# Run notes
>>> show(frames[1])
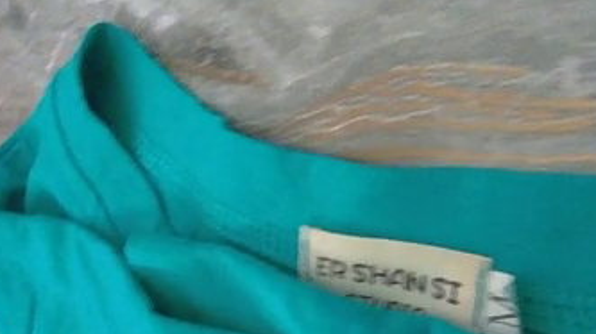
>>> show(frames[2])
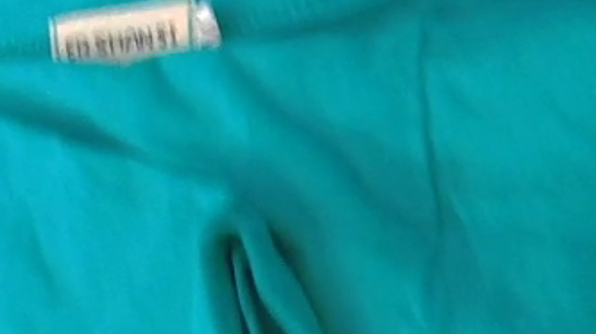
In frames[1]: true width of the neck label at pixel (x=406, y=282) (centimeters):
1.2
